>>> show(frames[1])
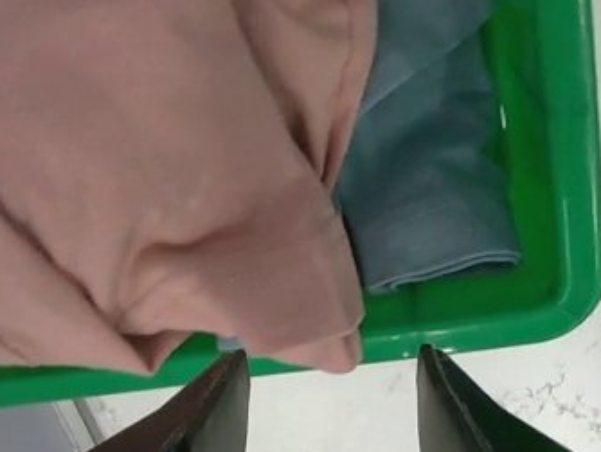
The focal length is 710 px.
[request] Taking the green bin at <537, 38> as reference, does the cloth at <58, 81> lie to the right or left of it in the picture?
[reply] left
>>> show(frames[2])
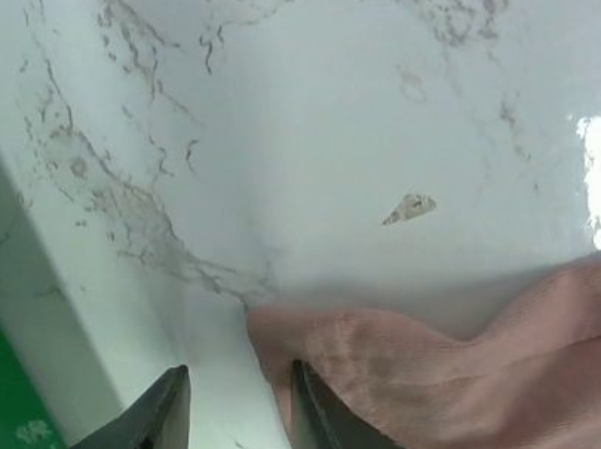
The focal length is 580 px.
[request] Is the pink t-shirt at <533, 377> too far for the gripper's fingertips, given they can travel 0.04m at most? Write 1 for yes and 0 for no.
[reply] 1
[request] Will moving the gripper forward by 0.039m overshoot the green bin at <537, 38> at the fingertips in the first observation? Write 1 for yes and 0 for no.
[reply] 0
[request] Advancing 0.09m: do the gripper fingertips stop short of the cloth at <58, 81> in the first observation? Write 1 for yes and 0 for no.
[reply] 0
